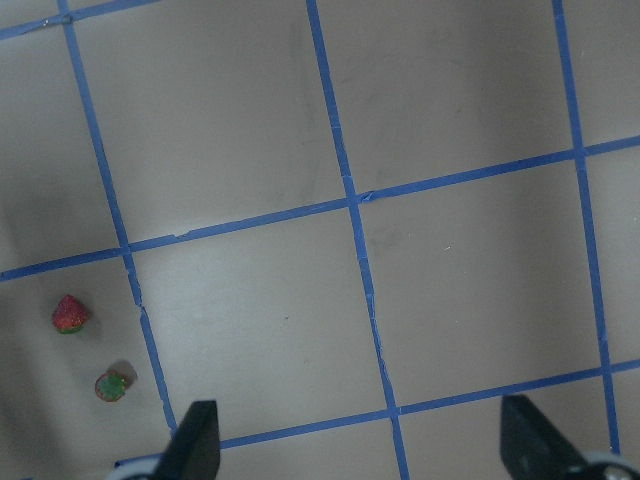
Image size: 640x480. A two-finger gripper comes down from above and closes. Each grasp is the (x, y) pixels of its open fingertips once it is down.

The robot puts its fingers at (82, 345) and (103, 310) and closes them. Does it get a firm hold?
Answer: No

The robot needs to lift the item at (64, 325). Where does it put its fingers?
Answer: [[53, 339], [93, 288]]

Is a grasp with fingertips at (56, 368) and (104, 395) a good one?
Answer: No

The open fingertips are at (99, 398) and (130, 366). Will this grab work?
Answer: Yes

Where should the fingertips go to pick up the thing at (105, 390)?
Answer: [[90, 372], [139, 397]]

